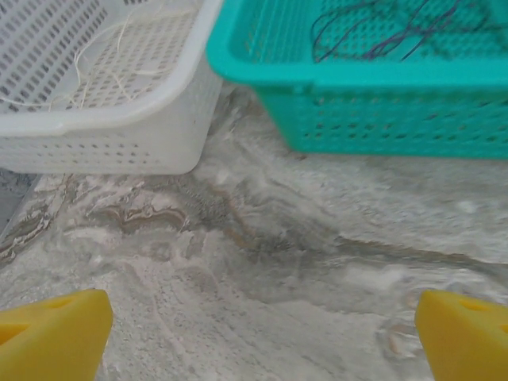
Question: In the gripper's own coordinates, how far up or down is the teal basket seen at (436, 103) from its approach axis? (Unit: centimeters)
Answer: up 4.4 centimeters

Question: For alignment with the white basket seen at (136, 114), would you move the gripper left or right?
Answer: left

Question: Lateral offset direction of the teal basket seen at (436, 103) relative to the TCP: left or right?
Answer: right

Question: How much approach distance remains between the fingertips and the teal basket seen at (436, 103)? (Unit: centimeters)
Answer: approx. 9.7 centimeters

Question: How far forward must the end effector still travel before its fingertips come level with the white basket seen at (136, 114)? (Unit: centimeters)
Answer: approx. 8.6 centimeters

